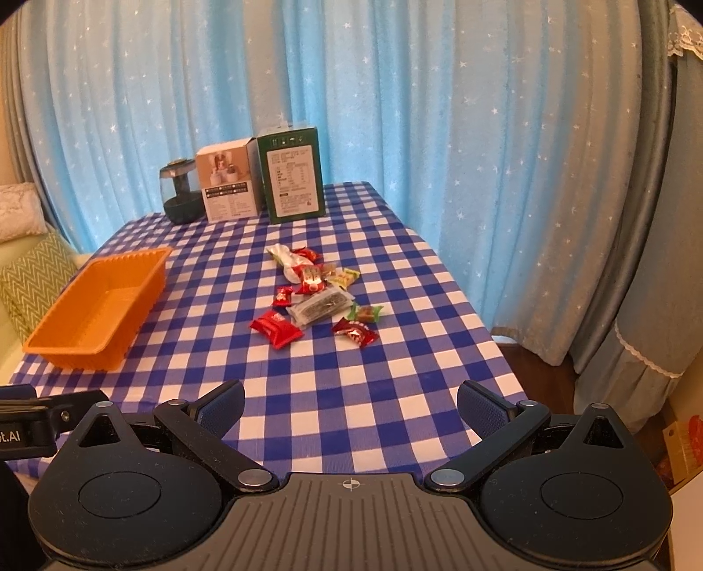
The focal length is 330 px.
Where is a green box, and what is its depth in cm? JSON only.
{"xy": [289, 153], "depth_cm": 61.9}
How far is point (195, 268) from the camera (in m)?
0.57
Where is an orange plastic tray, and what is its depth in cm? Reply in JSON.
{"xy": [96, 318], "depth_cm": 46.9}
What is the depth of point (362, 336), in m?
0.40
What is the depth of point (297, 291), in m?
0.47
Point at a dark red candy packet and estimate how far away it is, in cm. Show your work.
Position in the image: (357, 332)
Opposite edges: (337, 322), (372, 341)
Size in pixels = √((372 − 337)² + (341 − 322)²) = 40 px
Physical size ≈ 5.1 cm
Depth = focal length × physical size / size in pixels = 330 × 5.1 / 40 = 42.1 cm
